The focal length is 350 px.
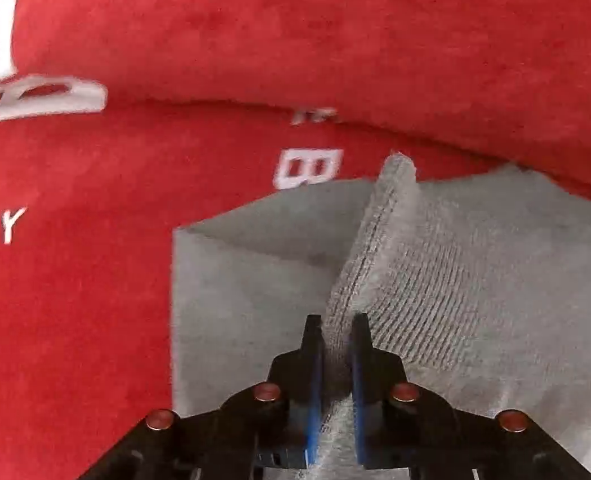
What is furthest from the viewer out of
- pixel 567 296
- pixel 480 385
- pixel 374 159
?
pixel 374 159

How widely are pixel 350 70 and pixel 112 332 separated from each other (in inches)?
7.22

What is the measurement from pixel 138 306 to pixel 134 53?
134mm

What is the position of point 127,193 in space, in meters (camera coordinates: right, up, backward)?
(-0.106, 0.028, -0.199)

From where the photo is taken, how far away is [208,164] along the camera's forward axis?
0.203 metres

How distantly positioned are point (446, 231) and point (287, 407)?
0.115 meters

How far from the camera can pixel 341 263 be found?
154mm

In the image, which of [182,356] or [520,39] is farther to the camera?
[182,356]

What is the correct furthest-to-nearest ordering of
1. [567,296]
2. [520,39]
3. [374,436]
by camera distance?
[567,296]
[520,39]
[374,436]

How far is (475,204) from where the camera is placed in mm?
166

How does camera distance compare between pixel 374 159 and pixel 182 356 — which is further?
pixel 374 159

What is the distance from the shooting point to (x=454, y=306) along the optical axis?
130 mm

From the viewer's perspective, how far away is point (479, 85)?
122 millimetres

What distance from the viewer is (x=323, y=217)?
0.167 meters

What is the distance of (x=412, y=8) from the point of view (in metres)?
0.097

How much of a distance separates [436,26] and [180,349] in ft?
0.549

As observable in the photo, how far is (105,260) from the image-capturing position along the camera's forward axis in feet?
0.612

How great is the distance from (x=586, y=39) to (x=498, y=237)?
0.346 feet

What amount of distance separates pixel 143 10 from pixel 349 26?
8.8 cm

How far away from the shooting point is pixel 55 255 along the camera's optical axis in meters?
0.187

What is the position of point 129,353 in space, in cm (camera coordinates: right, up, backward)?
(-9.3, -6.2, -17.0)

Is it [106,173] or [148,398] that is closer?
[148,398]

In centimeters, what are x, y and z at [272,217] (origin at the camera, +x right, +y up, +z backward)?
(-1.1, 1.1, -16.9)
